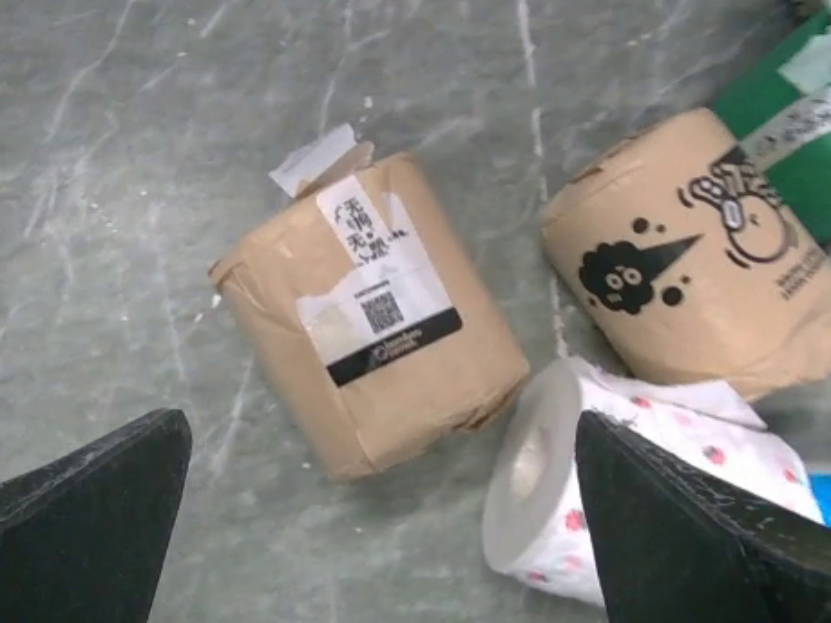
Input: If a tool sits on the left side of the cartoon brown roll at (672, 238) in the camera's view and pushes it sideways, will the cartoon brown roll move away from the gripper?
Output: Yes.
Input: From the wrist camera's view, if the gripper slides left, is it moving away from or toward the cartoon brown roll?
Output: Away from.
